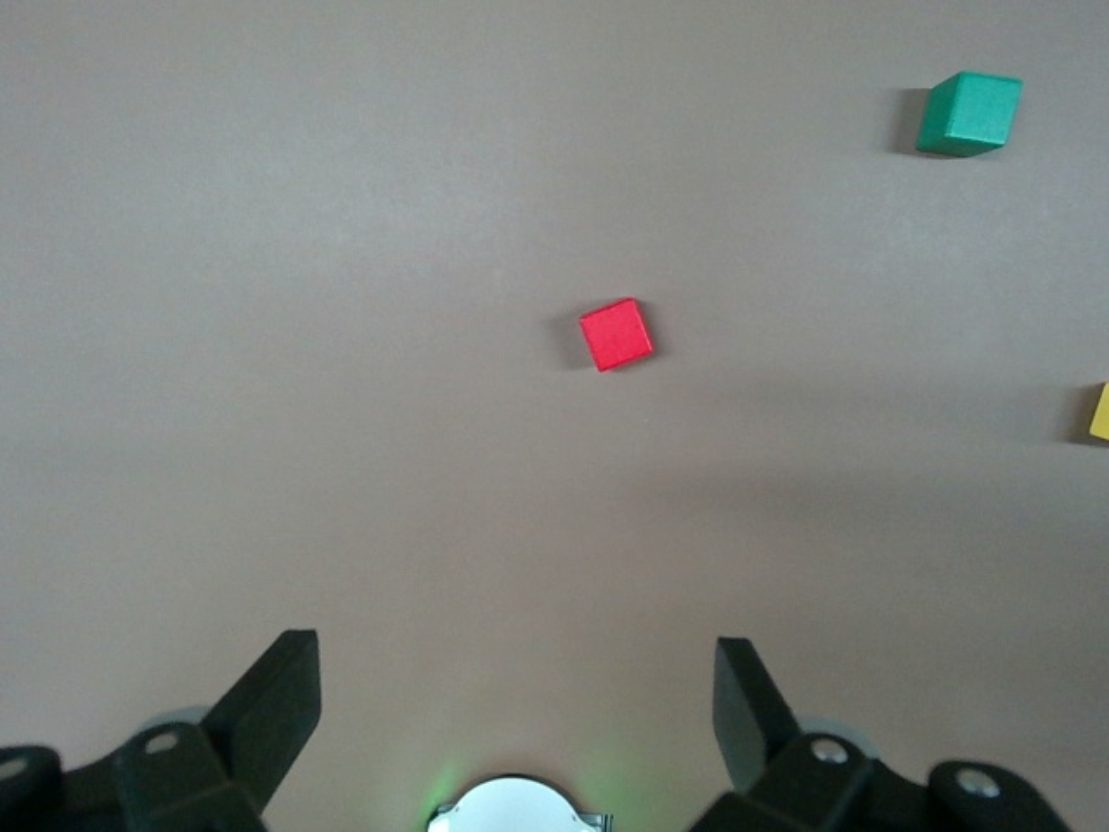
1. Set the gripper width for the red block: how wide is it?
A. 1.2 cm
B. 1.9 cm
C. 3.0 cm
D. 4.8 cm
D
2. i need the depth for the red block
A. 28.5 cm
B. 14.2 cm
C. 57.1 cm
C
